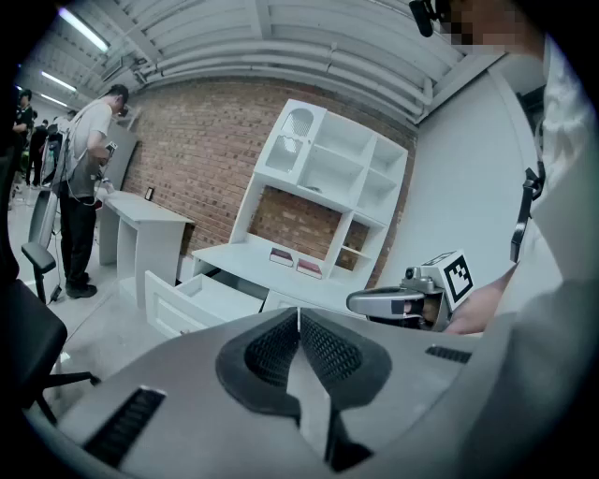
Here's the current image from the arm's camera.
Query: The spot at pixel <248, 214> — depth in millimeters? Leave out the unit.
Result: 1036
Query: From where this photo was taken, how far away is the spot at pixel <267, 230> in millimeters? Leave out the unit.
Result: 1193
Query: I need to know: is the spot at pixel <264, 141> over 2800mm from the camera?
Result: No
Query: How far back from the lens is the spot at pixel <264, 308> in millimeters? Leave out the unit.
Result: 572
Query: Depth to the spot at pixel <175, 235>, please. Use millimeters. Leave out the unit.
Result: 977
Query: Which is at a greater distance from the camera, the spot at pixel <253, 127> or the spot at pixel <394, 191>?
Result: spot at pixel <253, 127>
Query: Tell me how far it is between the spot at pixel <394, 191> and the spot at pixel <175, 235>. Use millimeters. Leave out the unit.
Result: 1782
